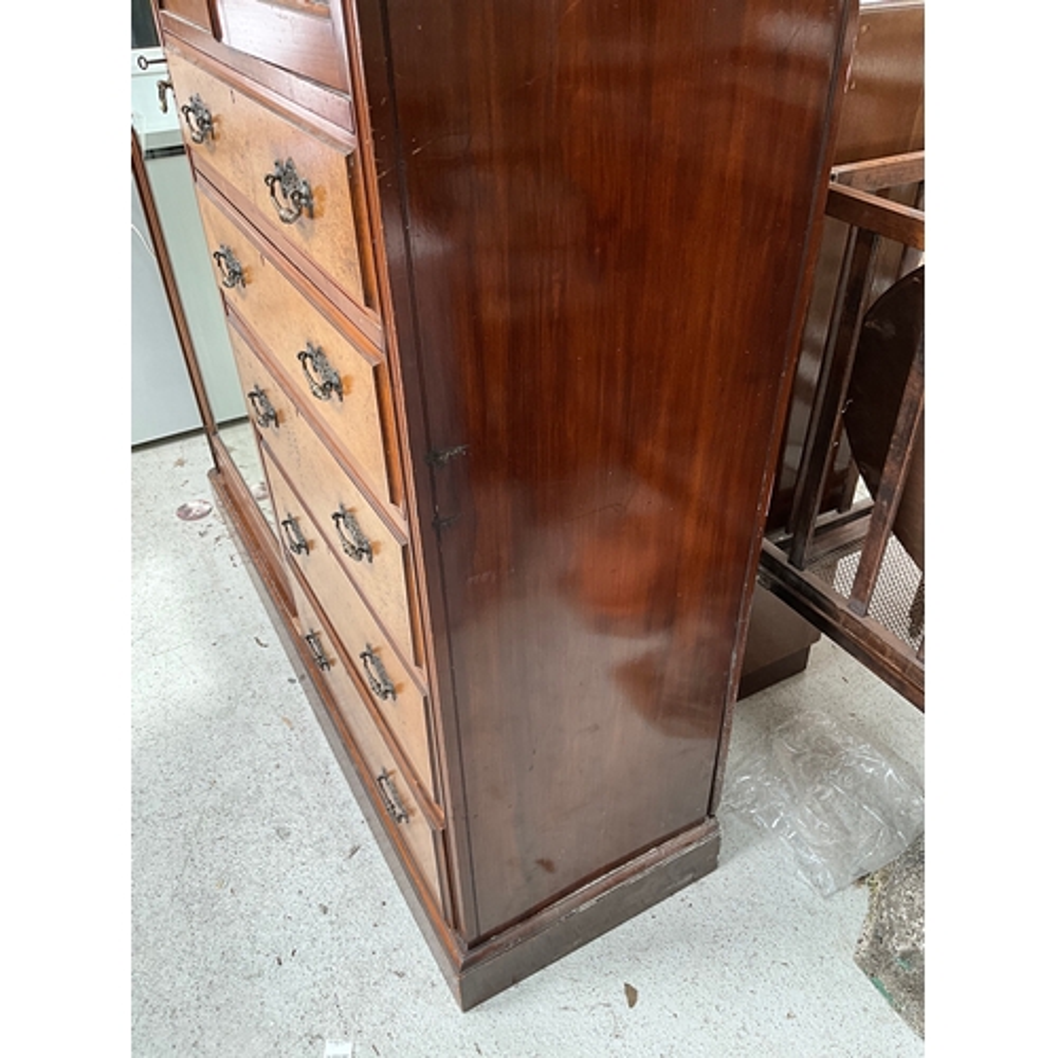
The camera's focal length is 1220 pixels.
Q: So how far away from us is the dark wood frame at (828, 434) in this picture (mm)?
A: 1830 mm
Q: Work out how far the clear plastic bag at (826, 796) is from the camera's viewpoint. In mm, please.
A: 2094 mm
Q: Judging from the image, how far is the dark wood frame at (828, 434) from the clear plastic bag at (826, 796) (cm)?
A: 65.8 cm
